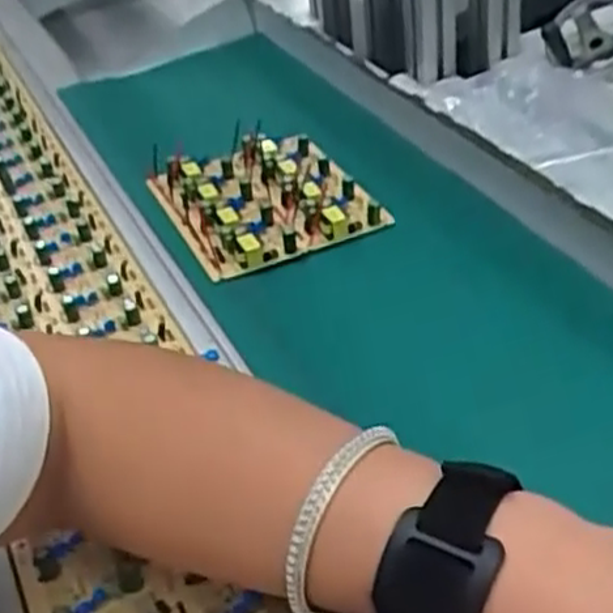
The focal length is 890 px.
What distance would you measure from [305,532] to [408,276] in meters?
0.30

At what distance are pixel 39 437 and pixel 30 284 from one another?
0.955ft

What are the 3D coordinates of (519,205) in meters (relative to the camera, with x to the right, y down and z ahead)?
(0.125, -0.059, 0.527)

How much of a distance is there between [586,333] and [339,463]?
0.32 m

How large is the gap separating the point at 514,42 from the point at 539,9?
0.27 m

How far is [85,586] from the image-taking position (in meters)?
0.38

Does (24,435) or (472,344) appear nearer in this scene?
(24,435)

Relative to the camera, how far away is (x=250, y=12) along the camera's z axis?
2.759 ft

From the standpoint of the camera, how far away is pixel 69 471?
1.105 feet

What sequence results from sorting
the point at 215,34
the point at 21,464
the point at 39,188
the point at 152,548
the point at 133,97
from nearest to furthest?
the point at 21,464 → the point at 152,548 → the point at 39,188 → the point at 133,97 → the point at 215,34

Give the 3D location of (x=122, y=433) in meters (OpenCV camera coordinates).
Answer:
(-0.068, 0.047, 0.328)

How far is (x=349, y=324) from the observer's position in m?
0.58

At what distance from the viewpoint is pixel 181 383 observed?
33.2 centimetres

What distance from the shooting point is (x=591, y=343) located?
1.863 ft

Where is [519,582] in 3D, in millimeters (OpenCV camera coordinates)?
(63, 81, 261)

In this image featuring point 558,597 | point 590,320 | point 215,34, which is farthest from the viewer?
point 215,34

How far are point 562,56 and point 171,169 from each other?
17.98 inches

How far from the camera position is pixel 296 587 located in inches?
11.77

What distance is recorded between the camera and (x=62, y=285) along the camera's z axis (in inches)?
22.29

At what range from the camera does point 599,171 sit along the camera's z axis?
68.5 cm

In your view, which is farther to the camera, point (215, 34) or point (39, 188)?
point (215, 34)

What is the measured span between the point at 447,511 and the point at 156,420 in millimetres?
112

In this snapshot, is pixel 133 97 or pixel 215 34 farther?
pixel 215 34
